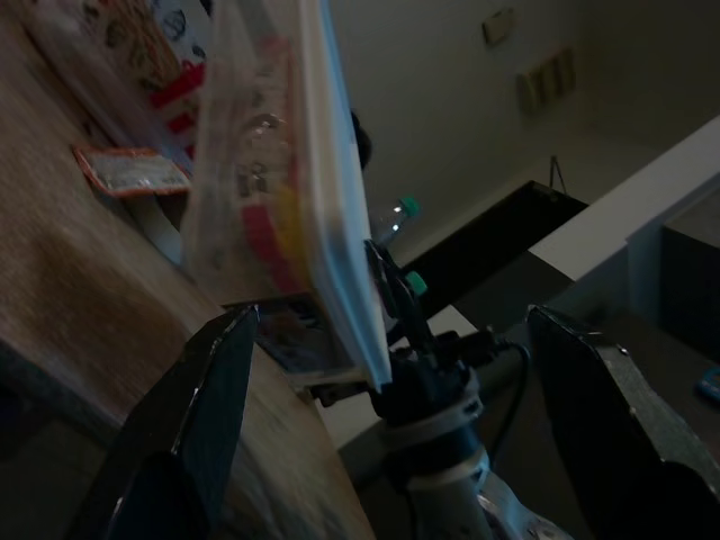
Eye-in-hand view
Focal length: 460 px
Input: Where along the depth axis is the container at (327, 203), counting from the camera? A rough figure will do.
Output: ~117 millimeters
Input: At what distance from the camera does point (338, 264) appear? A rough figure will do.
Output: ~123 millimeters
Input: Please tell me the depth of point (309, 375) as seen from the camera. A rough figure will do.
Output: ~202 millimeters
